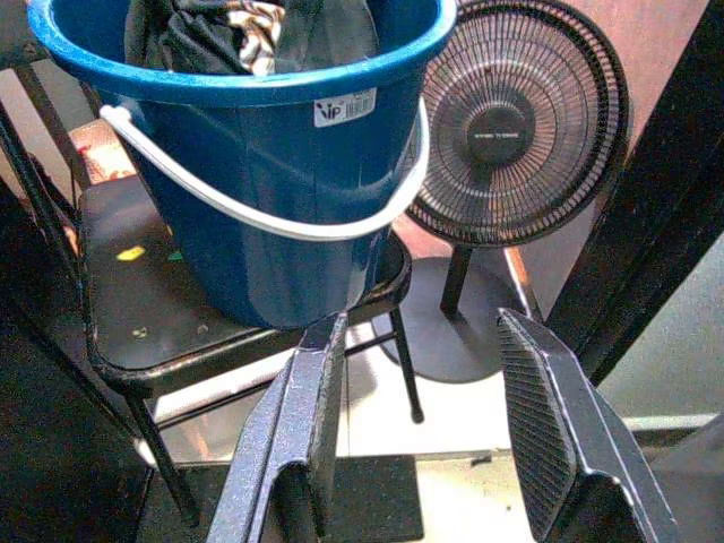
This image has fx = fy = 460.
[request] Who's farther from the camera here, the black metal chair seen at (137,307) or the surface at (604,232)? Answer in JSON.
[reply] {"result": "surface at (604,232)"}
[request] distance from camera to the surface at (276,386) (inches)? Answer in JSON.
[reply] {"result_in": 3.3}
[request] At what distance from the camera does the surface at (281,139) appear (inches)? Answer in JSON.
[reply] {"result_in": 11.7}
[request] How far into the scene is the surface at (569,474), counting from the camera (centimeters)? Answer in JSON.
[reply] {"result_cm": 6.8}
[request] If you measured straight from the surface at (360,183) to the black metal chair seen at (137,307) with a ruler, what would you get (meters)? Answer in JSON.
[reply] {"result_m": 0.310}
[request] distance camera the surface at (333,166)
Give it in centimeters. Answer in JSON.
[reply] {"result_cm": 33.2}
